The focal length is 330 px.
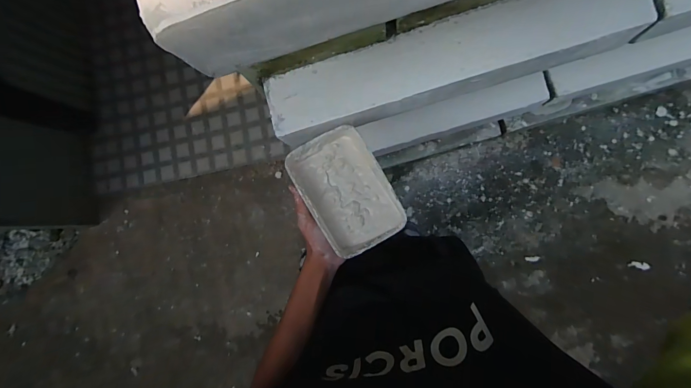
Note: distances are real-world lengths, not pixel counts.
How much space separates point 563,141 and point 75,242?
8.146ft

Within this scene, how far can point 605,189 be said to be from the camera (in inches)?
57.53

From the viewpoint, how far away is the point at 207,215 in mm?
1672

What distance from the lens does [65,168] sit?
4.278ft

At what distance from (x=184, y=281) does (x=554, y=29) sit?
67.53 inches

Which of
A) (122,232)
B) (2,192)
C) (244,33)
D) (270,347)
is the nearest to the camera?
(244,33)

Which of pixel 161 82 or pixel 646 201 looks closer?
pixel 646 201

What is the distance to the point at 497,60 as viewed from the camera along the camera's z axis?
0.451 meters

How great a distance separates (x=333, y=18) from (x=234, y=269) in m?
1.563

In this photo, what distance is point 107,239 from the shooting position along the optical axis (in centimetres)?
167.4

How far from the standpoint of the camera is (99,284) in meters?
1.655

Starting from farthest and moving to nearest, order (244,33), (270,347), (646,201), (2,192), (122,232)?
(122,232), (646,201), (2,192), (270,347), (244,33)

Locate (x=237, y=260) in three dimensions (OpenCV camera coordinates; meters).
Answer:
(-0.531, 0.328, 1.630)

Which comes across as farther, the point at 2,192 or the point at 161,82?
the point at 161,82

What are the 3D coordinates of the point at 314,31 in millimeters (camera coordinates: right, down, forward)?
(-24, -125, 256)

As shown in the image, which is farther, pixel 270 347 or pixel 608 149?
pixel 608 149

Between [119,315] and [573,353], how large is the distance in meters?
2.051

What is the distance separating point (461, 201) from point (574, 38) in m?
1.116

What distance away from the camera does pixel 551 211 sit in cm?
146.7

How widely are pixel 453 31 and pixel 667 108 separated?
5.093ft

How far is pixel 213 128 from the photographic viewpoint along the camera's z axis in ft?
5.695

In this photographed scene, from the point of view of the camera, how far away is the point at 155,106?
1790mm

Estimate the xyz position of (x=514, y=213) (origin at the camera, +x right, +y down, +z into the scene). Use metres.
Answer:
(0.759, 0.086, 1.488)
